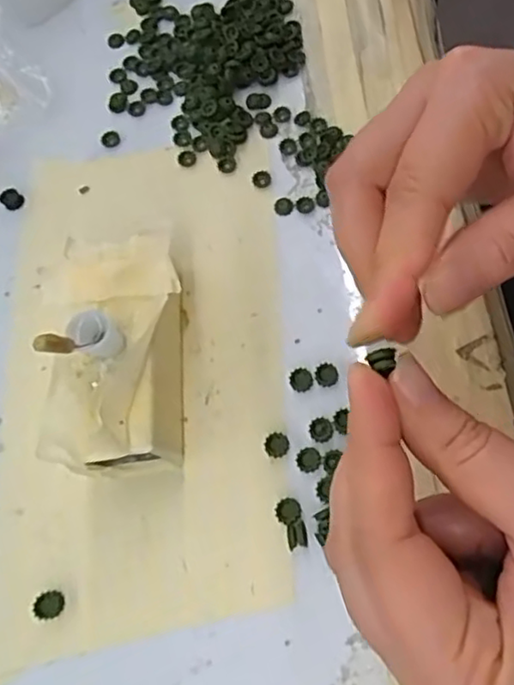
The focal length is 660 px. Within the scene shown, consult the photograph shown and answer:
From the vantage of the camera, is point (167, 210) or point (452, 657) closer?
point (452, 657)

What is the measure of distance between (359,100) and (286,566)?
19.5 cm

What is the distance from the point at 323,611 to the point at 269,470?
50 millimetres

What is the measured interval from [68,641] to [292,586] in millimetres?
77

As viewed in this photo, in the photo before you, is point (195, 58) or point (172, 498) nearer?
point (172, 498)

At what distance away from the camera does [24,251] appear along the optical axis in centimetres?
30.3

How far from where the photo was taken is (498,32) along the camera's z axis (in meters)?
1.51

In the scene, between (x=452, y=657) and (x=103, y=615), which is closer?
(x=452, y=657)

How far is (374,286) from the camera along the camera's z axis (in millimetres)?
171

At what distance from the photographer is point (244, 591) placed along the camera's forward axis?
243 mm

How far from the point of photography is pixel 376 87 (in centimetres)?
28.6

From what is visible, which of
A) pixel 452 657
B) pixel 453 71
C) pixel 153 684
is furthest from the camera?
pixel 153 684

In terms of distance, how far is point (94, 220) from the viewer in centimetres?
29.9

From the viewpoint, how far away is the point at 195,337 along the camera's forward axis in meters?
0.27

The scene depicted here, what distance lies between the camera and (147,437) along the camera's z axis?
0.23 m

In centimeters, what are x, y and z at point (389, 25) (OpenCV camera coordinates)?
(6.4, -15.5, 29.5)

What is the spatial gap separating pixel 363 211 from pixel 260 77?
0.487ft

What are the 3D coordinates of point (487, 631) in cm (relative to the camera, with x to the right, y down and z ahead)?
(5.2, 6.2, 14.7)

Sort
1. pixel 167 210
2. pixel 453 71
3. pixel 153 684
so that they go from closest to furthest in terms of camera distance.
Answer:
pixel 453 71, pixel 153 684, pixel 167 210

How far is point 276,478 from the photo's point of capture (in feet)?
0.82

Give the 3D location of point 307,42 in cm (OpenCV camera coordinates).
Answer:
(2.4, -14.6, 30.1)

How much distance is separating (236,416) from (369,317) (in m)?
0.10
